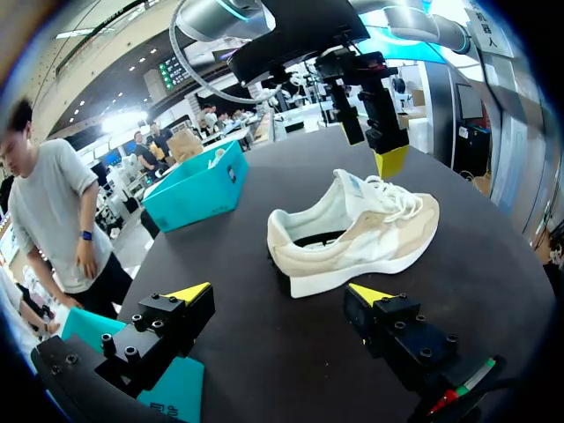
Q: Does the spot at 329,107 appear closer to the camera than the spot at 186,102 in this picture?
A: Yes.
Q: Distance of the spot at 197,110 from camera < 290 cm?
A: No.
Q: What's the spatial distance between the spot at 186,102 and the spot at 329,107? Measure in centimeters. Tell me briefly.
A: Roughly 594.6 cm.
